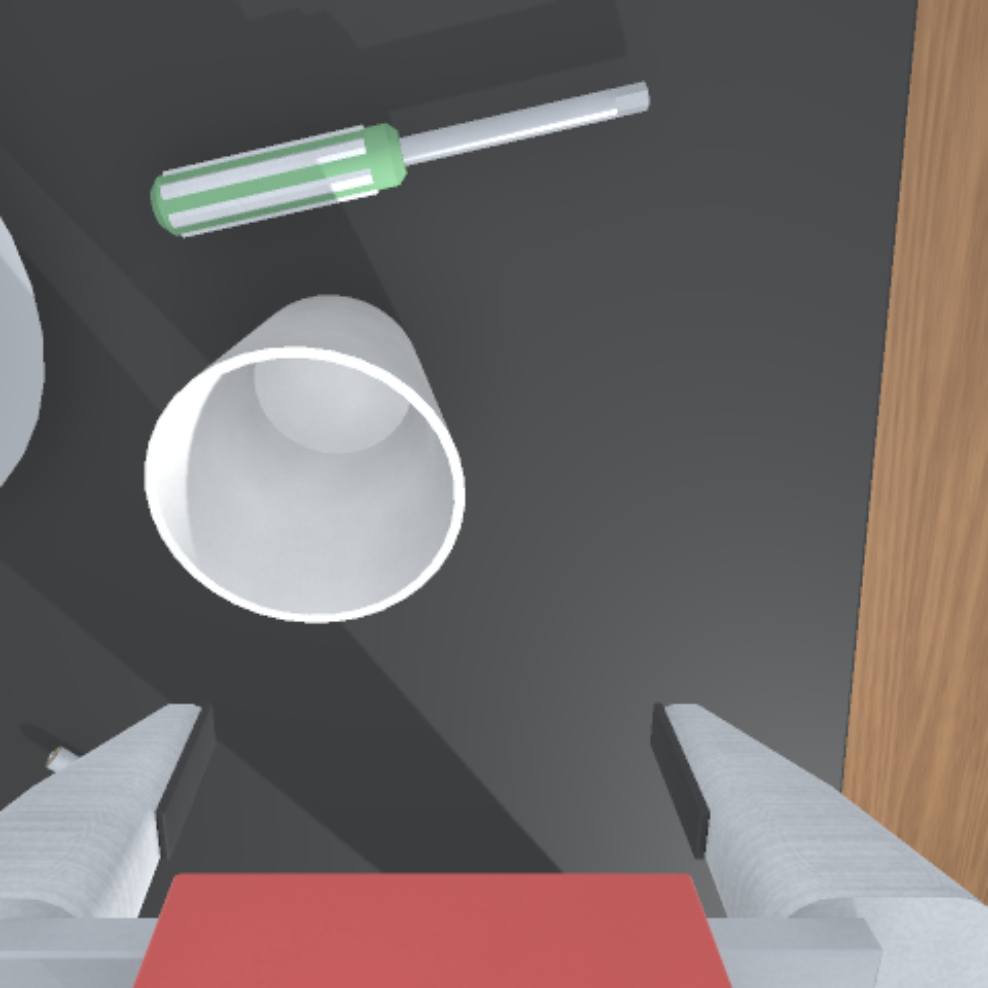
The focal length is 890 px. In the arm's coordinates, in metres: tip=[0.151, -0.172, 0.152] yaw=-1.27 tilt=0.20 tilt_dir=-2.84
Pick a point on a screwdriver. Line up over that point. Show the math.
Screwdriver: pixel (353, 163)
Where the gripper would land: (433, 427)
Offset right in the image ≈ -0.024 m
Offset up in the image ≈ 0.072 m
Image right, in the arm's axes = (cos(yaw), sin(yaw)) = (cos(-1.27), sin(-1.27)) = (0.296, -0.955)
Image up, in the arm's axes = (-sin(yaw), cos(yaw)) = (0.955, 0.296)
Move = offset right × image right + offset up × image up = -0.024 × (0.296, -0.955) + 0.072 × (0.955, 0.296) = (0.062, 0.044) m
New position = tip + move = (0.151, -0.172) + (0.062, 0.044) = (0.213, -0.128) m
Length of the move = √(0.062² + 0.044²) = 0.076 m
Lined up to begin with (within 0.02 m)? 0.076 ≥ 0.02, so no
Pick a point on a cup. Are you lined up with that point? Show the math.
Cup: pixel (309, 468)
Where the gripper would land: (433, 427)
Offset right in the image ≈ -0.044 m
Offset up in the image ≈ -0.034 m
Image right, in the arm's axes = (cos(yaw), sin(yaw)) = (cos(-1.27), sin(-1.27)) = (0.296, -0.955)
Image up, in the arm's axes = (-sin(yaw), cos(yaw)) = (0.955, 0.296)
Move = offset right × image right + offset up × image up = -0.044 × (0.296, -0.955) + (-0.034) × (0.955, 0.296) = (-0.045, 0.032) m
New position = tip + move = (0.151, -0.172) + (-0.045, 0.032) = (0.106, -0.140) m
Length of the move = √((-0.045)² + 0.032²) = 0.055 m
Lined up (within 0.02 m)? 0.055 ≥ 0.02, so no
